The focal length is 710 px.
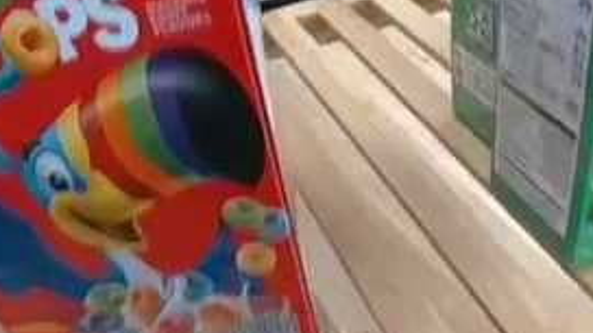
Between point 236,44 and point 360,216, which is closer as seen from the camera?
point 236,44

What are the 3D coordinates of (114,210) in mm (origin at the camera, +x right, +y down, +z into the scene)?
(-37, 9, 143)

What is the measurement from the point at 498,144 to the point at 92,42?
0.125 meters

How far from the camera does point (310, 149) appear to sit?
258 millimetres

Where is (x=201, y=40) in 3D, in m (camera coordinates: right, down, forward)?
(-0.017, -0.022, 0.126)

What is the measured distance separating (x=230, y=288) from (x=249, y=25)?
0.197ft

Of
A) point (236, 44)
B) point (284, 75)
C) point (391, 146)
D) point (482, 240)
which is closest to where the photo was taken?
point (236, 44)

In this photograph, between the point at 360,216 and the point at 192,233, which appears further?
the point at 360,216

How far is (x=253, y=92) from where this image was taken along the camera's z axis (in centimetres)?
13.2

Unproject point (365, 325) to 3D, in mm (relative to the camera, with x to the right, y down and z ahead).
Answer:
(18, 42, 183)

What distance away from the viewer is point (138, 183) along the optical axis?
140 mm

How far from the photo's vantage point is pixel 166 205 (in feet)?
0.471

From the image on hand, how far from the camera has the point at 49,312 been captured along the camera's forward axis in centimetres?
15.6

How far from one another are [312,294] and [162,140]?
0.078 metres

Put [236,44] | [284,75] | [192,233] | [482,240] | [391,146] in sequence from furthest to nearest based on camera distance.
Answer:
[284,75], [391,146], [482,240], [192,233], [236,44]

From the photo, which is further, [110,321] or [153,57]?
[110,321]

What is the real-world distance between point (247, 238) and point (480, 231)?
85 mm

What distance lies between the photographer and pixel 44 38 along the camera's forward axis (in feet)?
0.408

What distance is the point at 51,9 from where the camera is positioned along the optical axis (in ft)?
0.400

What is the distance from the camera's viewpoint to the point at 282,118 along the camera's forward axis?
279mm

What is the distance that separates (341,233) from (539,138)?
0.064 metres

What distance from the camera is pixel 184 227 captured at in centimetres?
14.6

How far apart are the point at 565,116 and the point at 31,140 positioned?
11.8 cm
